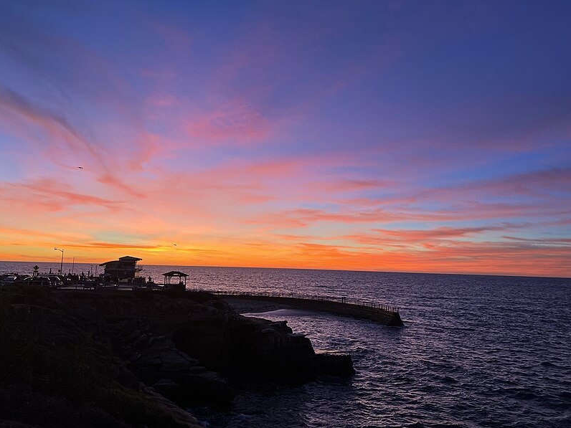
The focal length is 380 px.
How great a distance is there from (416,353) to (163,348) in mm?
36334

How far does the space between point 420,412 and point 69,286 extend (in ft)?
143

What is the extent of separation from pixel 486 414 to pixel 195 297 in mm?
35384

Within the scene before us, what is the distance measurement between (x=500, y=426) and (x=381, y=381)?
1260 cm

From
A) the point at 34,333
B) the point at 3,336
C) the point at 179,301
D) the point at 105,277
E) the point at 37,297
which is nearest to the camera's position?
the point at 3,336

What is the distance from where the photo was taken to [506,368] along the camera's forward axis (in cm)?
4741

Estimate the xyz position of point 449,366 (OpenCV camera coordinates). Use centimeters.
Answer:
(2017, 1884, 4712)

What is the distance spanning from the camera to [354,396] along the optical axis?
3569cm

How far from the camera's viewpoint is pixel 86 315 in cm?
3939

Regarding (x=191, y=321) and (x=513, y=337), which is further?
(x=513, y=337)

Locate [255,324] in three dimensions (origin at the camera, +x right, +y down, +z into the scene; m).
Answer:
(-3.42, 12.72, 43.98)

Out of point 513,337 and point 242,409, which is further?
point 513,337

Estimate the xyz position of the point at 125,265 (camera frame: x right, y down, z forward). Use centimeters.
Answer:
(-2690, 875, 6455)

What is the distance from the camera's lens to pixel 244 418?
2943 cm

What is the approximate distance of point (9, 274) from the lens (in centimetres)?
6123

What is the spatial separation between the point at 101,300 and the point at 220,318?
44.3 ft

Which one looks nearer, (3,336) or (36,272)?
(3,336)

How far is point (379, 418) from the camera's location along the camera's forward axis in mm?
30878

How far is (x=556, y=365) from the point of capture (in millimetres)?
49093

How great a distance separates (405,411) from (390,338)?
33.0m

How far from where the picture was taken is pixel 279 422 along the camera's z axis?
95.3ft

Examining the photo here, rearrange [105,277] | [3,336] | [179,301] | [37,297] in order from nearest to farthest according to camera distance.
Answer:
[3,336]
[37,297]
[179,301]
[105,277]

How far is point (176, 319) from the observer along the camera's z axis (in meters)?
41.9
